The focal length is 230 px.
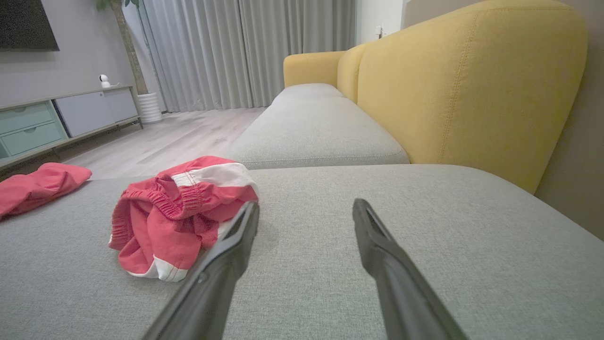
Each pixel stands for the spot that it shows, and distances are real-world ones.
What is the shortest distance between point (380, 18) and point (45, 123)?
2.872 meters

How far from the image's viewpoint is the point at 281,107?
1.193 meters

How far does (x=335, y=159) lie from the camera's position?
62.7 cm

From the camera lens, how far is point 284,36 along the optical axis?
3.278 metres

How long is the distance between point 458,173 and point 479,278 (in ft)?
0.892

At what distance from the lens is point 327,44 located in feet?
10.853

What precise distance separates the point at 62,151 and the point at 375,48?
2.894m

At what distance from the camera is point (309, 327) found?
183 mm

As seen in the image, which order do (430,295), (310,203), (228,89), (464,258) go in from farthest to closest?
1. (228,89)
2. (310,203)
3. (464,258)
4. (430,295)

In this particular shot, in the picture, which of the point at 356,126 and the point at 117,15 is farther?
the point at 117,15

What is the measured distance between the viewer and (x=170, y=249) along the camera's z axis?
22.0 centimetres

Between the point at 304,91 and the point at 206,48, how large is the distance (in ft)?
7.965

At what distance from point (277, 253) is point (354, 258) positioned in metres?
0.080

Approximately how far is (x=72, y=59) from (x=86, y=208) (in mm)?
3049

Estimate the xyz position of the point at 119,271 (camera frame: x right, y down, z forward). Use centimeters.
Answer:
(-19.2, 8.7, 23.9)

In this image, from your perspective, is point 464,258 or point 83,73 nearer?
point 464,258

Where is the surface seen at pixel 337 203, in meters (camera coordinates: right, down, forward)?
(0.049, 0.020, 0.328)

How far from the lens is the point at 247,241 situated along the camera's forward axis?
0.290 ft

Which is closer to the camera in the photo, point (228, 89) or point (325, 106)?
point (325, 106)

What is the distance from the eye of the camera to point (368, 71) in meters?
1.225

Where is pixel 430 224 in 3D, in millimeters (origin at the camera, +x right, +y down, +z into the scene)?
(157, 43, 282)

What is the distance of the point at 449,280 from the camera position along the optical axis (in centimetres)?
21.2

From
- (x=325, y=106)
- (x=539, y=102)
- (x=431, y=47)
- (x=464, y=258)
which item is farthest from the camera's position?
(x=325, y=106)
